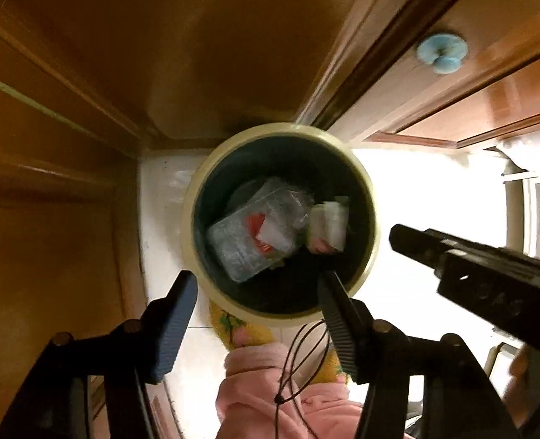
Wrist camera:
Q: What is the distance between the point at (166, 12) and the point at (232, 52), measured point to point?
(A) 0.029 m
(B) 0.058 m
A: (B) 0.058 m
Q: In terms of distance to the camera, which is greater: the point at (423, 170) or the point at (166, 12)?
(A) the point at (166, 12)
(B) the point at (423, 170)
A: (B) the point at (423, 170)
Q: Looking at this photo, is the point at (398, 309) or the point at (350, 6) farther from where the picture was taken?
(A) the point at (350, 6)
(B) the point at (398, 309)
A: (B) the point at (398, 309)
